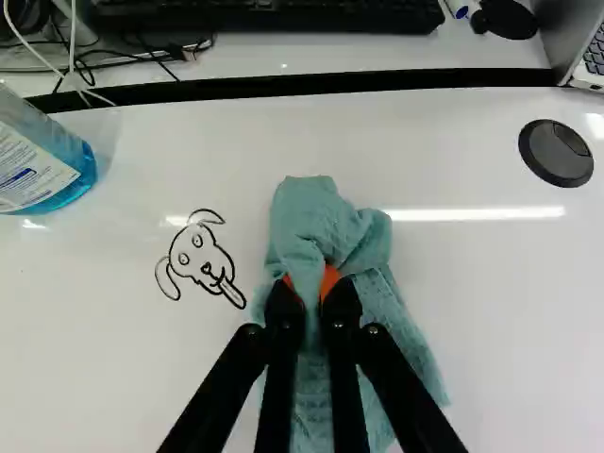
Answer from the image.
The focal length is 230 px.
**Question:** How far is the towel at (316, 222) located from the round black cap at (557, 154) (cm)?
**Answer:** around 30.2 centimeters

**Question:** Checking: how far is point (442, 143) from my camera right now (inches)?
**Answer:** around 10.0 inches

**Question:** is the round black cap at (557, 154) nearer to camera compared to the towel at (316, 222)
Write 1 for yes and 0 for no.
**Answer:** 0

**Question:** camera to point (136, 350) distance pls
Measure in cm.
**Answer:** around 20.0 centimeters

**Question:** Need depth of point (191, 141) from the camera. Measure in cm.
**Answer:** around 25.5 centimeters

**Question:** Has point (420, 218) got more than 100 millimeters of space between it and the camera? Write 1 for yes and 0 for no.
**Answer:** 1

